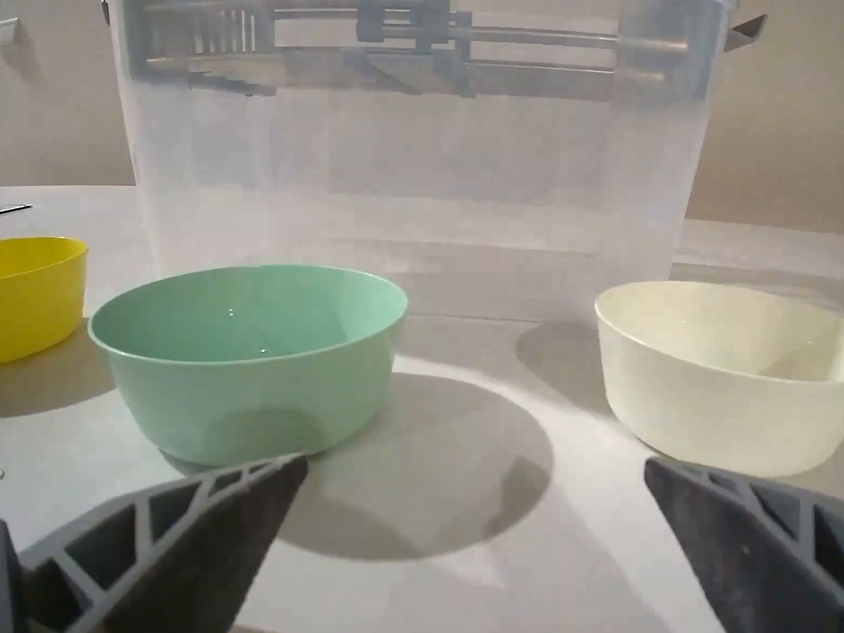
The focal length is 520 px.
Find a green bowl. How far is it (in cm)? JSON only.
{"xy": [250, 362], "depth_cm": 14.6}
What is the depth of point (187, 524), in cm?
7.3
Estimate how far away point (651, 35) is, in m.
0.26
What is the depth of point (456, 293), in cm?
32.5
